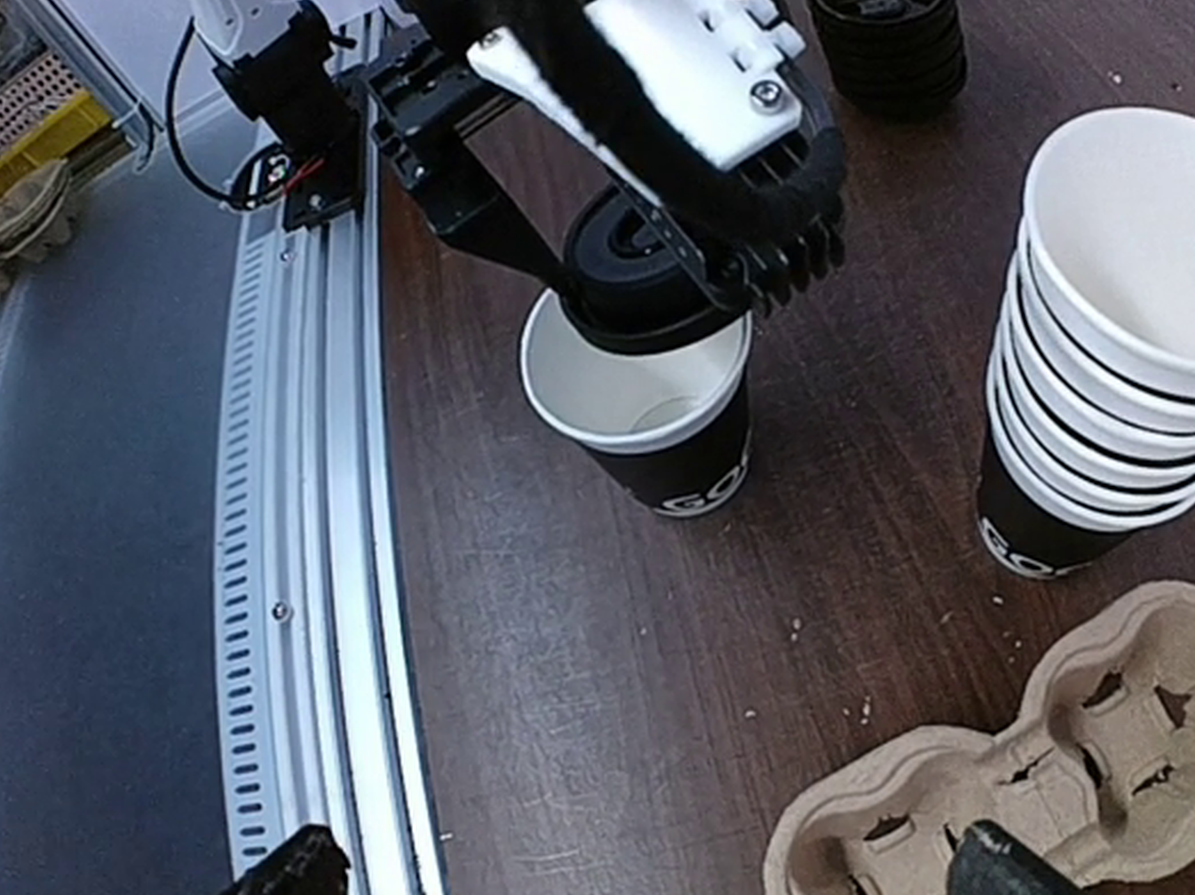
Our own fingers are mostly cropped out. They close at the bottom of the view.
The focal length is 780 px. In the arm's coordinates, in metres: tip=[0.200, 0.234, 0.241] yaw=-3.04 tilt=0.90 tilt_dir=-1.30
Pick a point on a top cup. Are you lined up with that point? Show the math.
Top cup: pixel (1182, 255)
Where the gripper would land, going straight down: (763, 847)
Gap right in the image ≈ 0.130 m
Gap up in the image ≈ 0.123 m
Image right, in the arm's axes = (cos(yaw), sin(yaw)) = (cos(-3.04), sin(-3.04)) = (-0.995, -0.101)
Image up, in the arm's axes = (-sin(yaw), cos(yaw)) = (0.101, -0.995)
Move = gap right × image right + gap up × image up = 0.130 × (-0.995, -0.101) + 0.123 × (0.101, -0.995) = (-0.117, -0.136) m
New position = tip + move = (0.200, 0.234) + (-0.117, -0.136) = (0.083, 0.098) m
Length of the move = √((-0.117)² + (-0.136)²) = 0.179 m
Lined up (within 0.02 m)? 0.179 ≥ 0.02, so no
